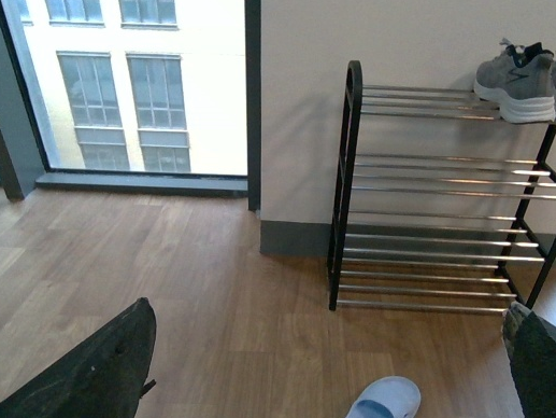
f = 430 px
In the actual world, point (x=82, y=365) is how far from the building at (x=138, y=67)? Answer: 145.2 centimetres
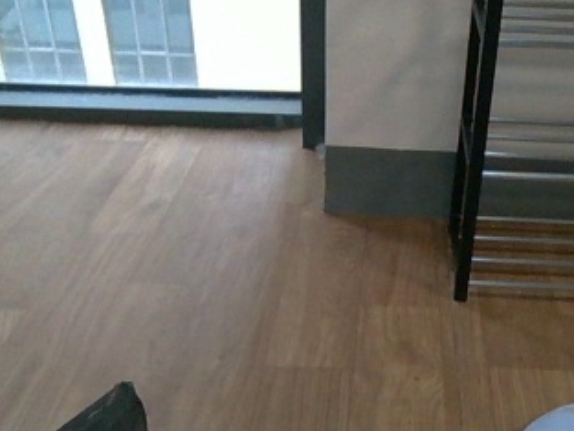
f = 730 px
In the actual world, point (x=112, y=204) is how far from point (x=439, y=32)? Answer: 60.1 centimetres
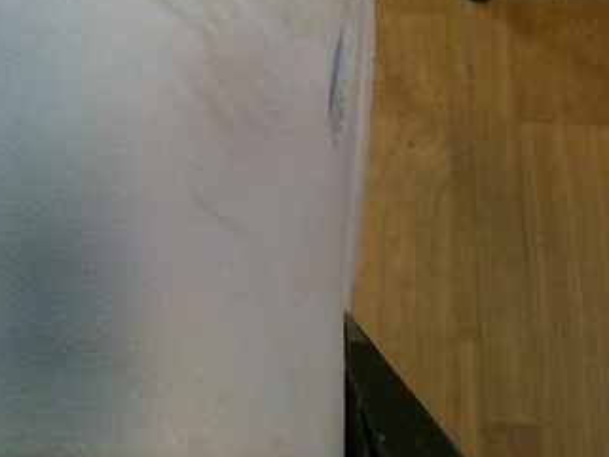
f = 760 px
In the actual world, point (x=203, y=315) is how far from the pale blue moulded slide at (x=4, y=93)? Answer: 2.6 centimetres
